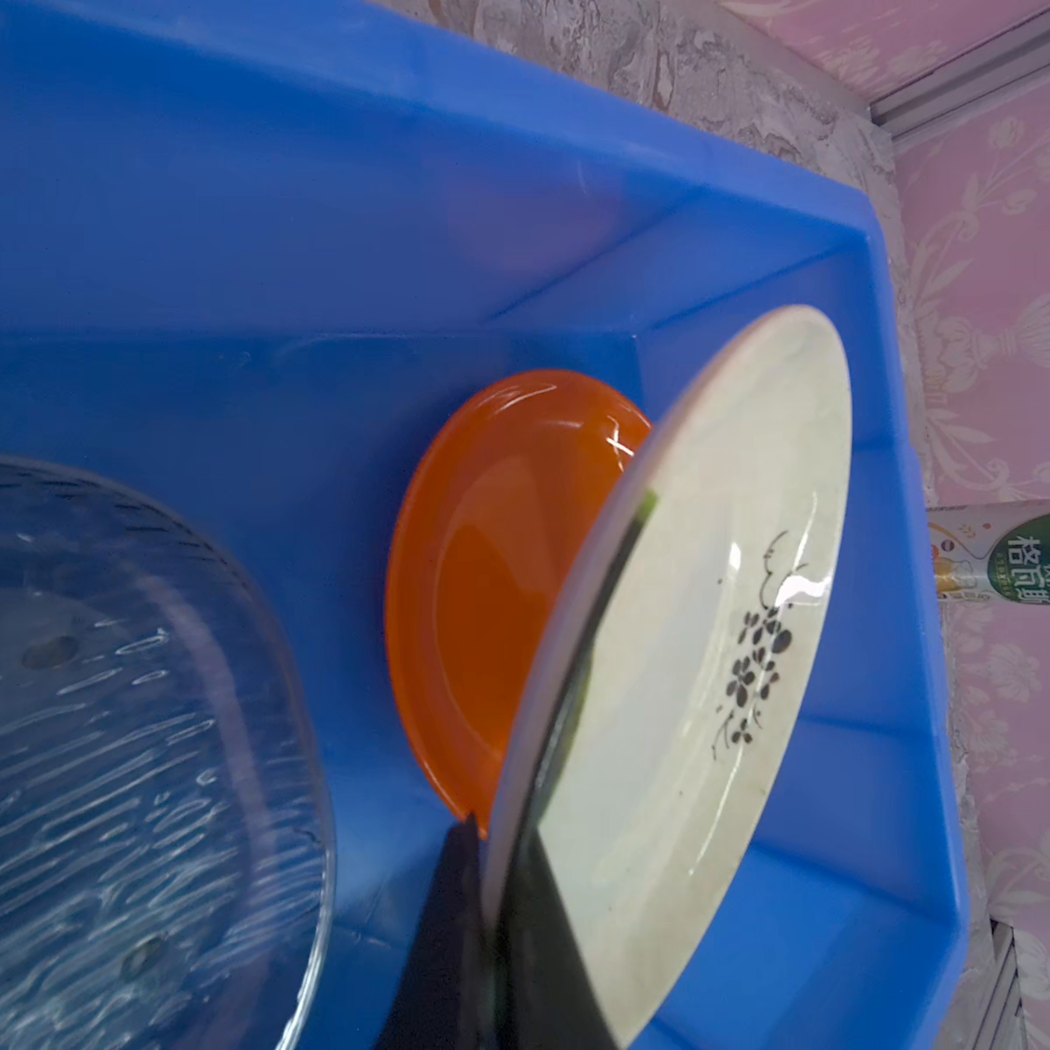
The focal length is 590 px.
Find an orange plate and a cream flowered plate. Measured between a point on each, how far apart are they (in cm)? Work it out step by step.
Orange plate: at (524, 461), depth ≈ 19.9 cm
Cream flowered plate: at (682, 636), depth ≈ 14.2 cm
Offset in the image plane ≈ 5.7 cm
Depth offset = 19.9 - 14.2 = 5.7 cm
Distance = sqrt(offset in the image plane^2 + depth offset^2) = sqrt(5.7^2 + 5.7^2) = 8.1 cm
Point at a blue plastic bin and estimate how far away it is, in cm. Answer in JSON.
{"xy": [174, 246], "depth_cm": 10.4}
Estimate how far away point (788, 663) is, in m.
0.180
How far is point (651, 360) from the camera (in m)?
0.254
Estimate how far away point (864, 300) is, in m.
0.195
